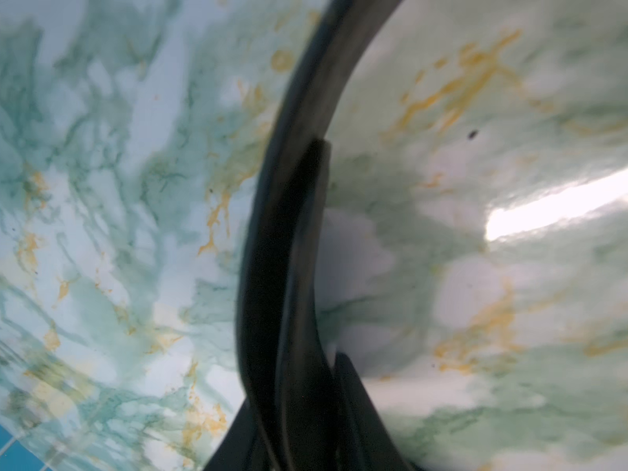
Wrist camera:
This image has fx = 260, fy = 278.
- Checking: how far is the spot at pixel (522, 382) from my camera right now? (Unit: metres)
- 0.081 metres
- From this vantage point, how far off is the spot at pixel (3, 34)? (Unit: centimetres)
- 7.1 centimetres
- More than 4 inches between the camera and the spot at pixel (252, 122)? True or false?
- false
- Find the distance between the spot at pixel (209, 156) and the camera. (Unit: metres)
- 0.072 metres
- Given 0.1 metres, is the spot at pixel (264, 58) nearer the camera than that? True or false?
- true
